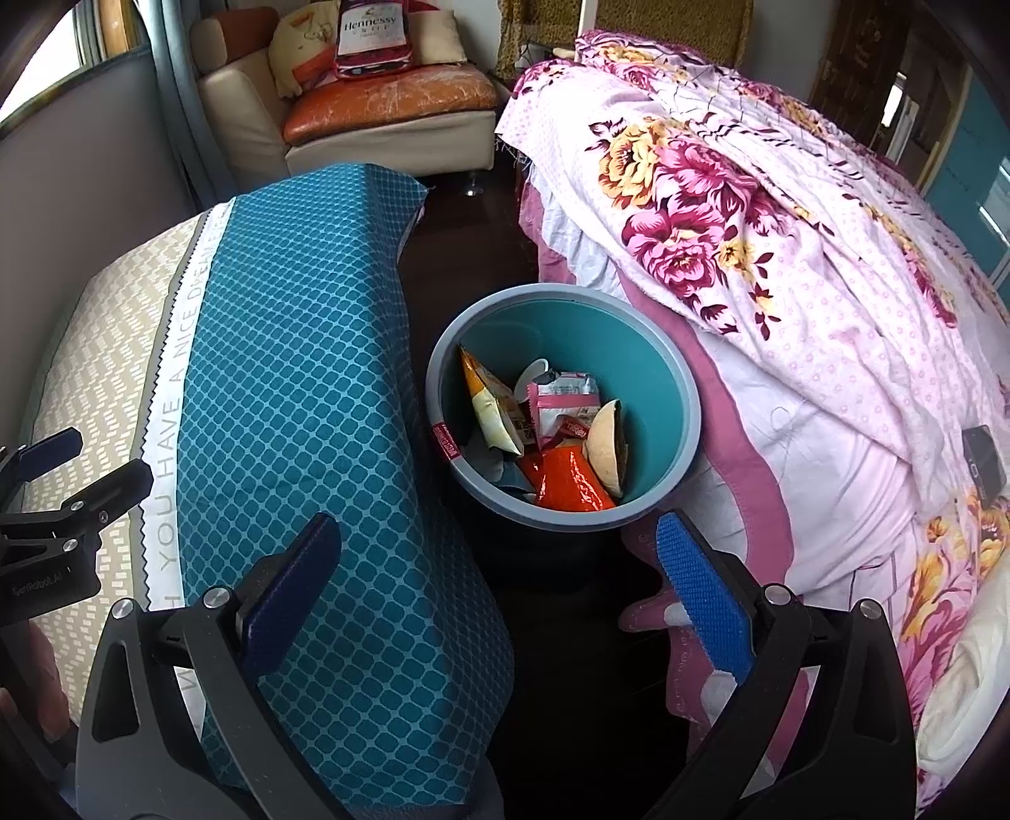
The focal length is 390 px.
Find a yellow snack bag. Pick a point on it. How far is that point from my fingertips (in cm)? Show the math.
Where the fingertips would meet: at (502, 513), depth ≈ 12.9 cm
Yellow snack bag: at (506, 431), depth ≈ 32.3 cm
Forward = object depth - fingertip depth = 32.3 - 12.9 = 19.4 cm
Right of the fingertips ≈ 0.5 cm
Down from the fingertips ≈ -1.6 cm
Distance = sqrt(forward^2 + right^2 + down^2) = sqrt(19.4^2 + 0.5^2 + (-1.6)^2) = 19.5 cm
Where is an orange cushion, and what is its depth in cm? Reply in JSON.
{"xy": [338, 106], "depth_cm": 80.6}
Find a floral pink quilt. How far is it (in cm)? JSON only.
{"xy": [748, 217], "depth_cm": 26.4}
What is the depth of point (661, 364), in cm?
35.2
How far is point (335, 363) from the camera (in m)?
0.256
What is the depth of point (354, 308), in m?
0.278
